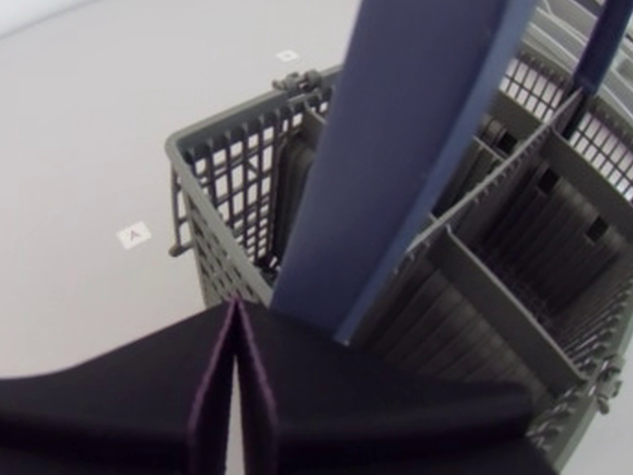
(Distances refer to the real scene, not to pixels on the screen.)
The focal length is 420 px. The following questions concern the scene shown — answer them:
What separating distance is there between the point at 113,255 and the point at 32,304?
0.192 ft

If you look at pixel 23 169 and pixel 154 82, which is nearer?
pixel 23 169

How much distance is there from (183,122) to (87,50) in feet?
0.557

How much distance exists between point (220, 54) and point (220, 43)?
22 mm

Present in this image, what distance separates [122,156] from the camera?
10.71 inches

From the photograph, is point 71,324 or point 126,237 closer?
point 71,324

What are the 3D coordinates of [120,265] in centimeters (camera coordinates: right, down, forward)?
(-11.3, 1.7, 22.5)

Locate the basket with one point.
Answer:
[532, 263]

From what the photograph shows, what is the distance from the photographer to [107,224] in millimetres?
239

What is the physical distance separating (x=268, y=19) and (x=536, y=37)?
1.041ft

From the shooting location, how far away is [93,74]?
326 mm

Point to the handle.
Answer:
(440, 97)

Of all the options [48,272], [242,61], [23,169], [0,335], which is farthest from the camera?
[242,61]

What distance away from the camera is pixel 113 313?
0.207 m

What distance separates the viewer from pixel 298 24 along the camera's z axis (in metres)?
0.412

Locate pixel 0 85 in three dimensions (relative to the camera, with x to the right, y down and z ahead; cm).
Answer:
(-30.5, -14.9, 30.6)

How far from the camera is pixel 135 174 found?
264 mm

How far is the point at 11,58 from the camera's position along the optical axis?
0.334m

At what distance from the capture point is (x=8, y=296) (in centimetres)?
19.8
